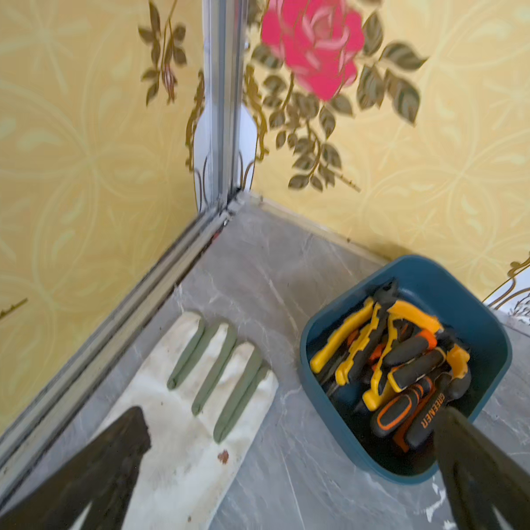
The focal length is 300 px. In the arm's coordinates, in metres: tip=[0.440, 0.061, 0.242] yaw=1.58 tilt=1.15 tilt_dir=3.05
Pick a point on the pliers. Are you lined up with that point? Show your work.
Pliers: pixel (378, 380)
Spot straight below the gripper: (236, 478)
Offset right in the image ≈ 0.124 m
Offset up in the image ≈ 0.069 m
Image right, in the arm's axes = (cos(yaw), sin(yaw)) = (cos(1.58), sin(1.58)) = (-0.009, 1.000)
Image up, in the arm's axes = (-sin(yaw), cos(yaw)) = (-1.000, -0.009)
Move = offset right × image right + offset up × image up = 0.124 × (-0.009, 1.000) + 0.069 × (-1.000, -0.009) = (-0.070, 0.123) m
Target = tip + move = (0.440, 0.061) + (-0.070, 0.123) = (0.370, 0.184) m
Distance to move = √((-0.070)² + 0.123²) = 0.142 m
Lined up (within 0.02 m)? 0.142 ≥ 0.02, so no
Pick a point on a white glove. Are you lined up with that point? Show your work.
White glove: pixel (191, 413)
Spot straight below the gripper: (236, 478)
Offset right in the image ≈ -0.050 m
Offset up in the image ≈ 0.049 m
Image right, in the arm's axes = (cos(yaw), sin(yaw)) = (cos(1.58), sin(1.58)) = (-0.009, 1.000)
Image up, in the arm's axes = (-sin(yaw), cos(yaw)) = (-1.000, -0.009)
Move = offset right × image right + offset up × image up = -0.050 × (-0.009, 1.000) + 0.049 × (-1.000, -0.009) = (-0.049, -0.050) m
Target = tip + move = (0.440, 0.061) + (-0.049, -0.050) = (0.391, 0.011) m
Distance to move = √((-0.049)² + (-0.050)²) = 0.070 m
Lined up (within 0.02 m)? 0.070 ≥ 0.02, so no
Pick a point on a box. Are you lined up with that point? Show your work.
Box: pixel (503, 349)
Spot straight below the gripper: (236, 478)
Offset right in the image ≈ 0.294 m
Offset up in the image ≈ 0.114 m
Image right, in the arm's axes = (cos(yaw), sin(yaw)) = (cos(1.58), sin(1.58)) = (-0.009, 1.000)
Image up, in the arm's axes = (-sin(yaw), cos(yaw)) = (-1.000, -0.009)
Move = offset right × image right + offset up × image up = 0.294 × (-0.009, 1.000) + 0.114 × (-1.000, -0.009) = (-0.117, 0.293) m
Target = tip + move = (0.440, 0.061) + (-0.117, 0.293) = (0.323, 0.354) m
Distance to move = √((-0.117)² + 0.293²) = 0.315 m
Lined up (within 0.02 m)? 0.315 ≥ 0.02, so no
